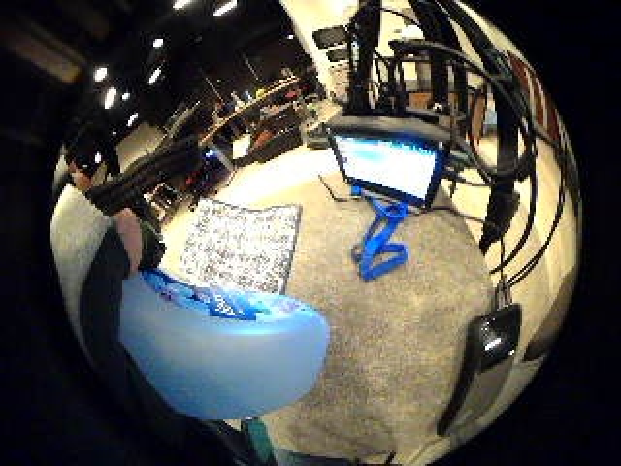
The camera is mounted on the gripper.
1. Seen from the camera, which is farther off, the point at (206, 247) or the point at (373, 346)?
The point at (206, 247)
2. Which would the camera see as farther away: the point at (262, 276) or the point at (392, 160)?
The point at (262, 276)
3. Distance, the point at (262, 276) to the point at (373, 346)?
6.3 inches
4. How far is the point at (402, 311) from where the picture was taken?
4.6 inches
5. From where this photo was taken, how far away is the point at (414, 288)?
4.8 inches
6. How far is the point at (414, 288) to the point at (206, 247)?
12.6 inches
